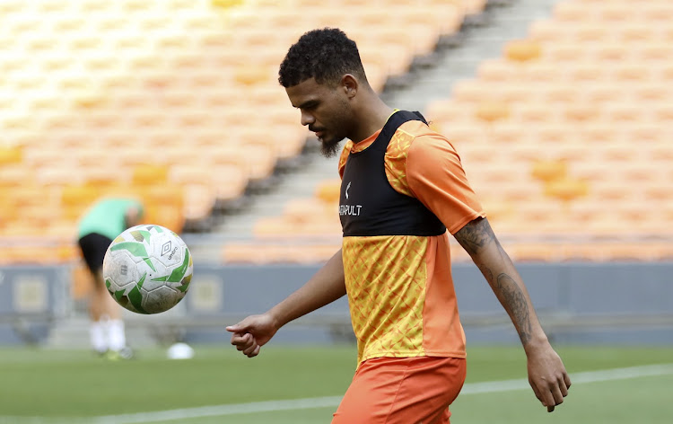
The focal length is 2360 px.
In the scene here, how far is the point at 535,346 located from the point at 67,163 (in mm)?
27049

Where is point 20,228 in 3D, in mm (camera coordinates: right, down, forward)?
(-4362, 229, 32562)

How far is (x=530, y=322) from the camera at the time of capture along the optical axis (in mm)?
7430

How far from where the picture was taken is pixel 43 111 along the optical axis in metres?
35.5

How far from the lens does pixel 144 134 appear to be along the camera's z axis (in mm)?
34000

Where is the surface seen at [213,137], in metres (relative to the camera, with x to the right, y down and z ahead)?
(-1.75, -1.05, 33.44)

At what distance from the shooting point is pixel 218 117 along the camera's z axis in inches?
1335

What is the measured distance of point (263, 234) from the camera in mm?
31125

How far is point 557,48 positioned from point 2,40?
370 inches

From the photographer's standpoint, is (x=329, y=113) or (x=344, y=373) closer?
(x=329, y=113)

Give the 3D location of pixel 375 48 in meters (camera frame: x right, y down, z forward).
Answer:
(0.56, -2.36, 33.97)

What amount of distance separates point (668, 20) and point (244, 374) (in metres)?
12.7

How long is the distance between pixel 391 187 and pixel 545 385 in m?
1.05

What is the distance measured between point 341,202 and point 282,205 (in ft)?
77.5

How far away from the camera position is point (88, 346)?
96.5ft

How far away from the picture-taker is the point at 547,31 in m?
33.3

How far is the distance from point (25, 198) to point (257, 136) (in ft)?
11.1

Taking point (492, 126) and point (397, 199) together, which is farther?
point (492, 126)

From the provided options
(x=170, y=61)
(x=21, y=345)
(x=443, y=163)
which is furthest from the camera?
(x=170, y=61)

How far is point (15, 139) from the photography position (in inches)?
1369

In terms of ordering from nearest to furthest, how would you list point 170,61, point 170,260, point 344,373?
point 170,260 < point 344,373 < point 170,61

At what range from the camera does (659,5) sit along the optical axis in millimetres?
33625
